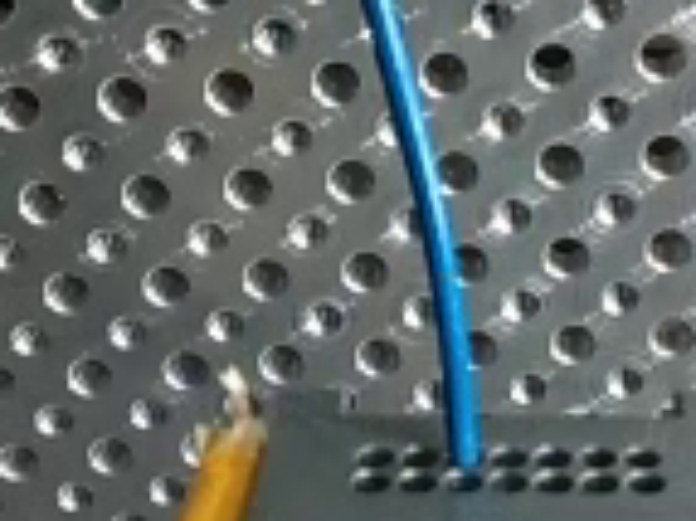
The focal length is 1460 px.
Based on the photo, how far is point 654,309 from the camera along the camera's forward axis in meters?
0.288

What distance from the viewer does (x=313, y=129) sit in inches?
10.91

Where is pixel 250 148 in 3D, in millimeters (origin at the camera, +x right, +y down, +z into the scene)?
(-18, -21, 280)

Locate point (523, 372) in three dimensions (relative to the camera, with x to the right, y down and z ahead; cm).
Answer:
(3.6, 2.3, 29.8)

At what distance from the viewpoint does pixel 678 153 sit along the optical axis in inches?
10.94

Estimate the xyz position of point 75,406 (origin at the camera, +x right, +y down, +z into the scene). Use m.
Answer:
(-0.056, 0.030, 0.312)

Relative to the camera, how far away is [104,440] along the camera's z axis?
12.44 inches

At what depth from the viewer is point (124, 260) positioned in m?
0.295

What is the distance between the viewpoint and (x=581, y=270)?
287 mm

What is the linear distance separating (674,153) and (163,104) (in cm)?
9.7

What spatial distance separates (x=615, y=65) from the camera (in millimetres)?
265

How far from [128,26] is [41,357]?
76 mm

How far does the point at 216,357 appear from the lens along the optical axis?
30.3 cm

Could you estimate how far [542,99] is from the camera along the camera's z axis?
0.269 metres
